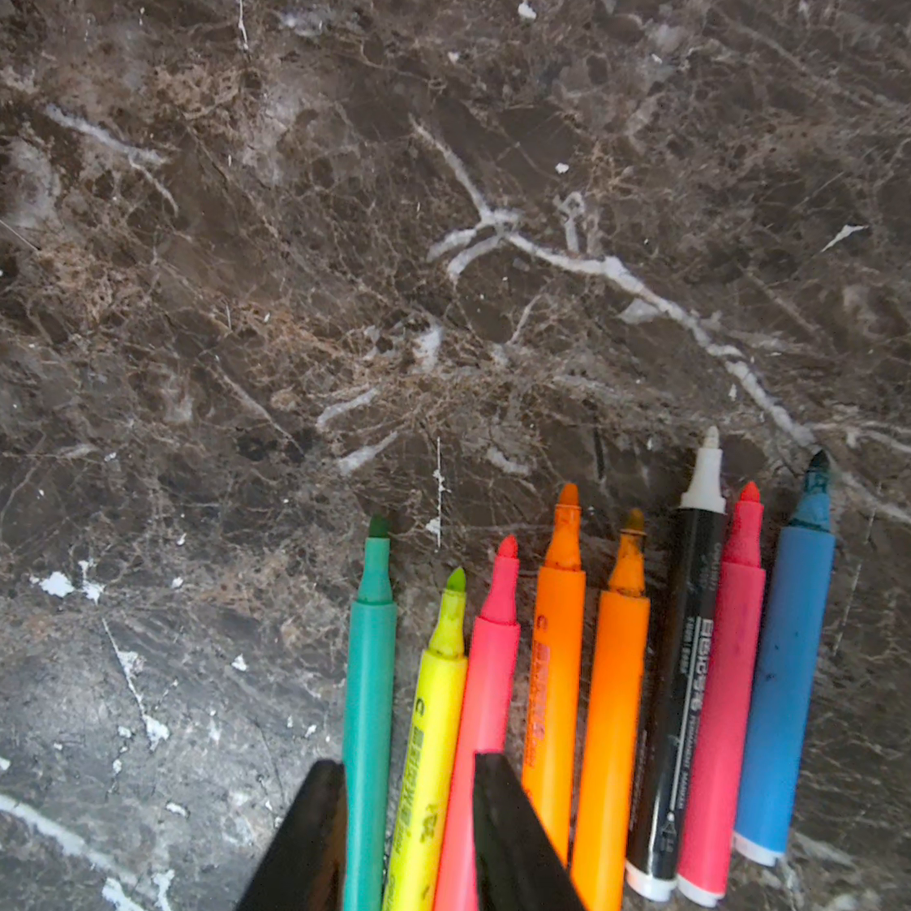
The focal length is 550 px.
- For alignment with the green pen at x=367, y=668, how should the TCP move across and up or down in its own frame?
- Left 1.4 centimetres, then down 3.9 centimetres.
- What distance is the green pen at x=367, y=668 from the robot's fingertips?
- 7.8 centimetres.
